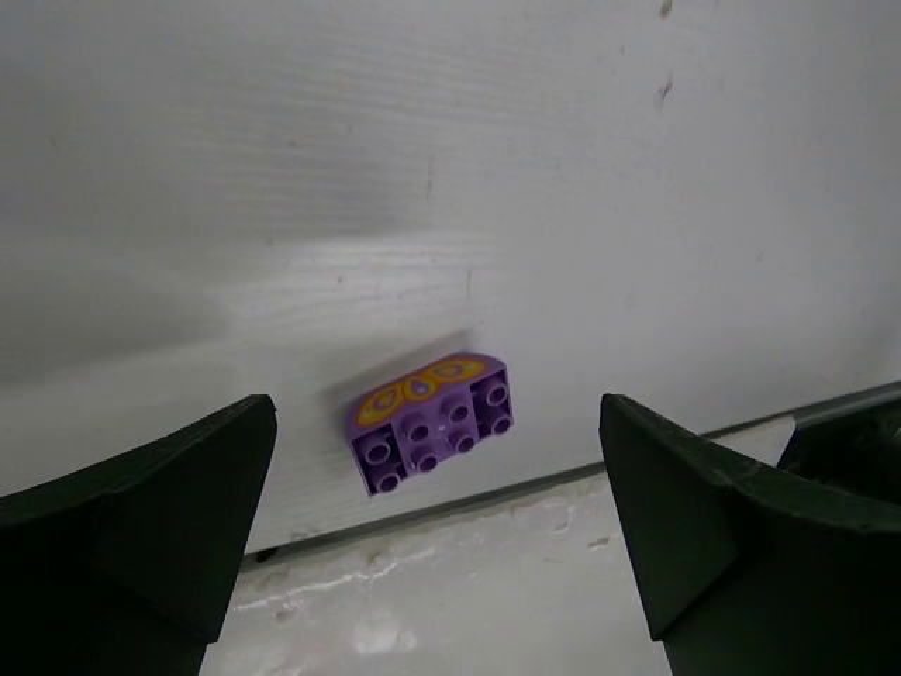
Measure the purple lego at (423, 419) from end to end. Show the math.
Actual span ≈ 6.2 cm
Opposite edges: (353, 455), (507, 378)
Span in the image = sqrt((507 - 353)^2 + (455 - 378)^2) = 172 px
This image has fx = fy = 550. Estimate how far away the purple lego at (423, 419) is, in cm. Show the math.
Depth = focal length * actual span / span in the image = 550 * 6.2 / 172 = 19.8 cm
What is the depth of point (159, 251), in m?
0.146
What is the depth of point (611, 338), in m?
0.253
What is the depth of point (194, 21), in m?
0.127
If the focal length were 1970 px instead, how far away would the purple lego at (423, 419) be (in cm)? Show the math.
Depth = focal length * actual span / span in the image = 1970 * 6.2 / 172 = 71.0 cm
